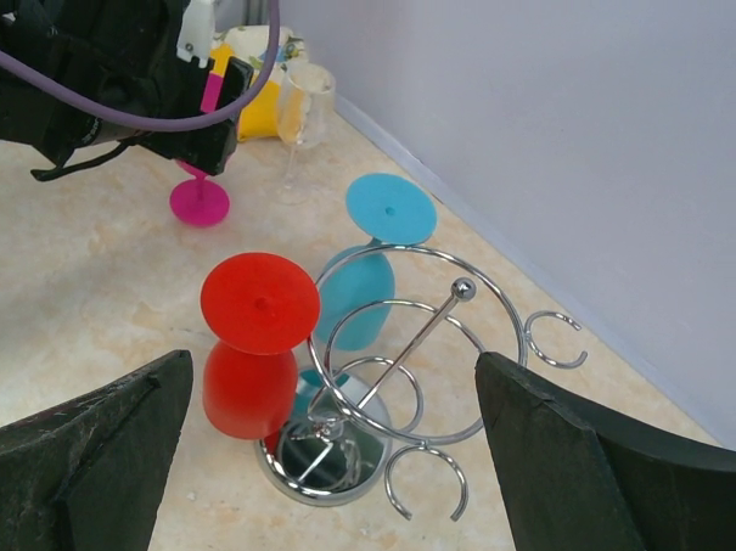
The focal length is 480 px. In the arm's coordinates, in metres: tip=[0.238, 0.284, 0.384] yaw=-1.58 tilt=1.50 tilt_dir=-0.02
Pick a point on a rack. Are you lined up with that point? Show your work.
Rack: at (322, 468)
Where the gripper would land if lowered straight down: (238, 541)
Error right in the image: about 0.073 m
Error up in the image: about 0.067 m
Image right, in the arm's axes = (cos(yaw), sin(yaw)) = (cos(-1.58), sin(-1.58)) = (-0.009, -1.000)
Image up, in the arm's axes = (-sin(yaw), cos(yaw)) = (1.000, -0.009)
Move = error right * image right + error up * image up = 0.073 * (-0.009, -1.000) + 0.067 * (1.000, -0.009) = (0.066, -0.074) m
New position = tip + move = (0.238, 0.284) + (0.066, -0.074) = (0.304, 0.210) m
Distance to move = sqrt(0.066^2 + (-0.074)^2) = 0.099 m
Lined up (within 0.02 m)? 0.099 >= 0.02, so no
